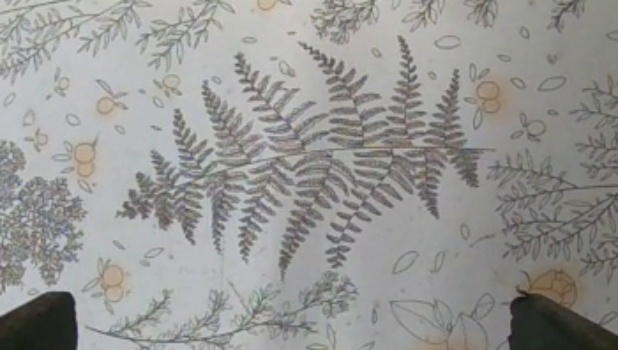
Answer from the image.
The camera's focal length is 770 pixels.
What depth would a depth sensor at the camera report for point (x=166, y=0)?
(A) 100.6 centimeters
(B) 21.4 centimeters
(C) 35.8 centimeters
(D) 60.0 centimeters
(C) 35.8 centimeters
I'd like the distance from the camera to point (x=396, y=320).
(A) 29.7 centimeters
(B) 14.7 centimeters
(A) 29.7 centimeters
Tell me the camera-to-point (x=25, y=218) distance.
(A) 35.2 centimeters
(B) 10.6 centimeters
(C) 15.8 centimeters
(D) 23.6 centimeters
(A) 35.2 centimeters
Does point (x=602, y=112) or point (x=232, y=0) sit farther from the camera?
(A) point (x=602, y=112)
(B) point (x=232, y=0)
(B) point (x=232, y=0)
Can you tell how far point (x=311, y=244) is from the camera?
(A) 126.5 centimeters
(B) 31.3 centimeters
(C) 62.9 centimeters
(B) 31.3 centimeters
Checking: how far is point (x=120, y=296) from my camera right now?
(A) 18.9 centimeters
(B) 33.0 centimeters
(B) 33.0 centimeters
